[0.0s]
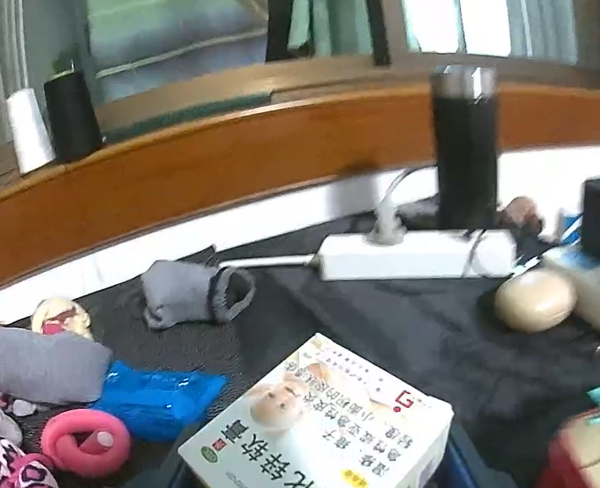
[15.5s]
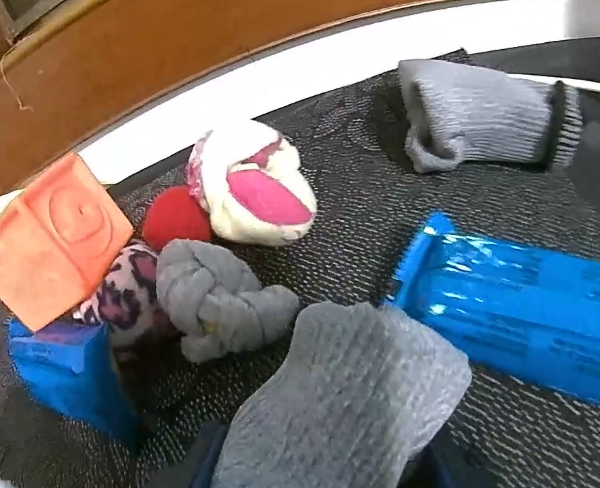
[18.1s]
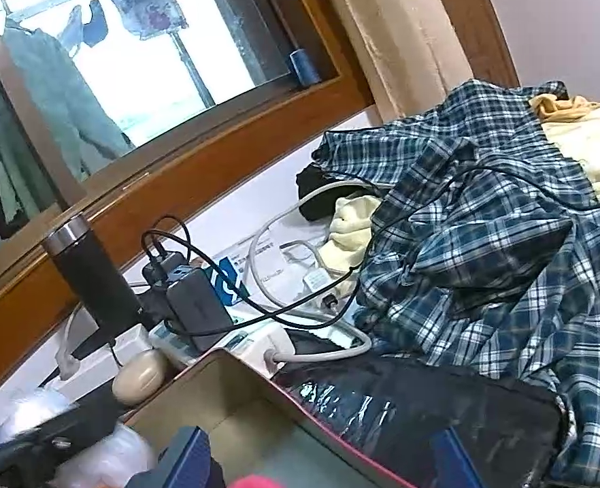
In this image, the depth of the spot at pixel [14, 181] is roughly 791 millimetres.
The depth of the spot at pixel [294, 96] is 980 millimetres.
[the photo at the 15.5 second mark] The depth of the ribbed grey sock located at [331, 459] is 82 millimetres.
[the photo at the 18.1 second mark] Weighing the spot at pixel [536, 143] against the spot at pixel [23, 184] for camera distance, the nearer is the spot at pixel [536, 143].
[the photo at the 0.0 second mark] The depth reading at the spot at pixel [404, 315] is 322 millimetres.
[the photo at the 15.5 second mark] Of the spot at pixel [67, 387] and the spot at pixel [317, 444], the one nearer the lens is the spot at pixel [317, 444].
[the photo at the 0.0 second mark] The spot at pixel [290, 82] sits 600 millimetres from the camera.
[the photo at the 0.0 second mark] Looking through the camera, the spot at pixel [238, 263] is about 450 millimetres away.
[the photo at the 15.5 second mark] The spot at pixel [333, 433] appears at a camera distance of 86 millimetres.
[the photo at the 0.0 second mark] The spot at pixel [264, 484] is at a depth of 76 millimetres.
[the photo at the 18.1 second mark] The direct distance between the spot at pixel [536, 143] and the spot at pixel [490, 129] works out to 102 millimetres.
